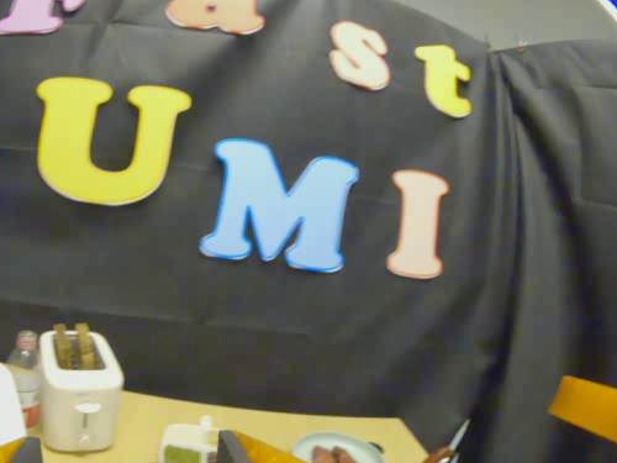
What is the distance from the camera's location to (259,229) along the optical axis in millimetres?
998

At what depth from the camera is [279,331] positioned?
3.406 ft

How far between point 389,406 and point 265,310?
0.59 metres

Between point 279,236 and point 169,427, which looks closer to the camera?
point 169,427

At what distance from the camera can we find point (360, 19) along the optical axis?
3.561 ft

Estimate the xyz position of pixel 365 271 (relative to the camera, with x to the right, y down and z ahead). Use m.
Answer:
(0.165, 0.117, 1.099)

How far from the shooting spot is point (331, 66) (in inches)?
41.20

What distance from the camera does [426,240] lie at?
1132 mm

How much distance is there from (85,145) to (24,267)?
0.39 m

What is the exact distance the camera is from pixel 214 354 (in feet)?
3.22

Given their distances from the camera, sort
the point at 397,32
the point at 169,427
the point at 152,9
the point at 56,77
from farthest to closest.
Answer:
the point at 397,32 → the point at 152,9 → the point at 56,77 → the point at 169,427

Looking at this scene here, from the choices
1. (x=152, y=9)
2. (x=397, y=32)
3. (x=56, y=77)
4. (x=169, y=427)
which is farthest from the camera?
(x=397, y=32)

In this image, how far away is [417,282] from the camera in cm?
115.5

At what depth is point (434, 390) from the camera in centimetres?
99.0

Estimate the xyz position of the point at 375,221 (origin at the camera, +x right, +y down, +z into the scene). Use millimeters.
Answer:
(192, -33, 1099)

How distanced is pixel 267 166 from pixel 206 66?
1.097 feet

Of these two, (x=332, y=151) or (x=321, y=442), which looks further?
(x=332, y=151)

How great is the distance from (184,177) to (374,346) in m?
0.76

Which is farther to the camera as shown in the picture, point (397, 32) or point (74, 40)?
point (397, 32)

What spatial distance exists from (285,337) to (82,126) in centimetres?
82.1

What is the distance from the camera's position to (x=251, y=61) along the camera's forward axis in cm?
96.9

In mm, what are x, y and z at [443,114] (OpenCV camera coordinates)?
(476, -415, 1180)

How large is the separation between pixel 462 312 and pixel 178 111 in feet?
3.31
